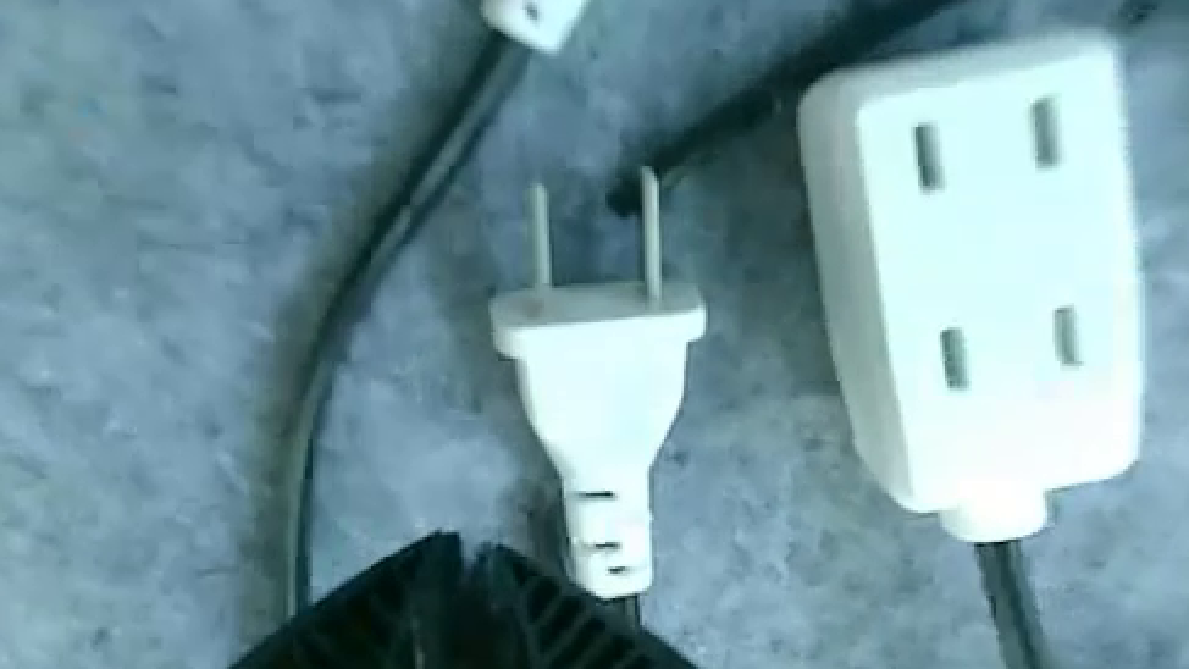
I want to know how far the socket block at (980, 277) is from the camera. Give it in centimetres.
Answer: 11.4 centimetres
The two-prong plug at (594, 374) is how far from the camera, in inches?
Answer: 5.0 inches
